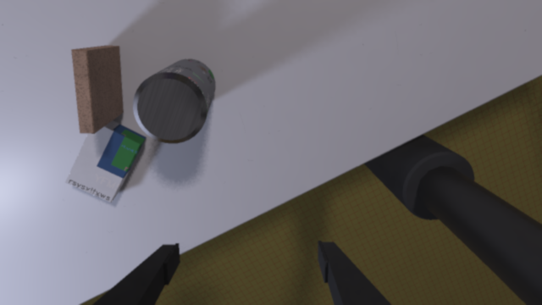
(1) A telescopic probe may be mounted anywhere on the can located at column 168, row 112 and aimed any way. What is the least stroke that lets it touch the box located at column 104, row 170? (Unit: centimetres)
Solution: 5.1
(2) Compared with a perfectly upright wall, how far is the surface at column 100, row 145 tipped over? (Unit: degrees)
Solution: 90
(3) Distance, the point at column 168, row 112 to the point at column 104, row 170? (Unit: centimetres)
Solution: 16.5
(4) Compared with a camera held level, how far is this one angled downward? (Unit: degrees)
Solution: 71
